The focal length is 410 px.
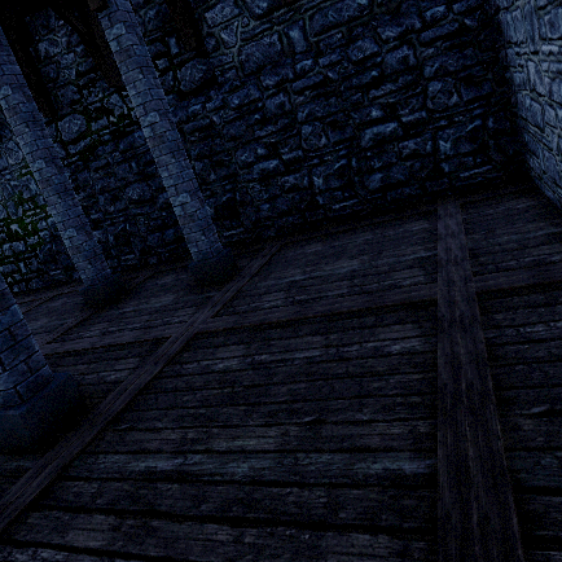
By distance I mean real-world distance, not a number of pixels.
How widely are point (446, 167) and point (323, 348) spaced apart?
4.41 metres

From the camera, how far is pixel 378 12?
6282mm

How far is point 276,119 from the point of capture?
23.8 feet

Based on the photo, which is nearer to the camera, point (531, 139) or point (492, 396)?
point (492, 396)

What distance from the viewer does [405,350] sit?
3173 millimetres

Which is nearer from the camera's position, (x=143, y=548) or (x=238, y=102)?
(x=143, y=548)

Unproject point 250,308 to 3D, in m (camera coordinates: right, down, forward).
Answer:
(-0.36, 0.31, 5.04)

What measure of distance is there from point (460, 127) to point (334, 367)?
486 cm

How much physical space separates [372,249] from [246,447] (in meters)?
3.46

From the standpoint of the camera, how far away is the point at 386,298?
13.1 ft

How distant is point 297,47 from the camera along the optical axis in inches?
273

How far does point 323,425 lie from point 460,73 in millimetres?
5786

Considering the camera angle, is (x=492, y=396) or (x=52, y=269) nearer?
(x=492, y=396)

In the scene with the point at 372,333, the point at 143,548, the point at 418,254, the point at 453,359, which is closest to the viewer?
the point at 143,548

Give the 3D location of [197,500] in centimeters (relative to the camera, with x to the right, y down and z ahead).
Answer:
(-47, 123, 255)

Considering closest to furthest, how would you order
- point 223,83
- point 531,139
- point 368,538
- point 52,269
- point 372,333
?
point 368,538 → point 372,333 → point 531,139 → point 223,83 → point 52,269

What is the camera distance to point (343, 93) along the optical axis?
670cm

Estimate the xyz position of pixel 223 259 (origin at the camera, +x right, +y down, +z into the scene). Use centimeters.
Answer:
(-89, -36, 652)

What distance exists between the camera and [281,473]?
2505 millimetres

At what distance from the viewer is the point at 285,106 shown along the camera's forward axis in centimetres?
712

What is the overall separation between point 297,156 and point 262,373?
4872mm

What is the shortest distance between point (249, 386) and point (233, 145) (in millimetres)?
5493

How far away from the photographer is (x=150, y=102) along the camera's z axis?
5.69 metres
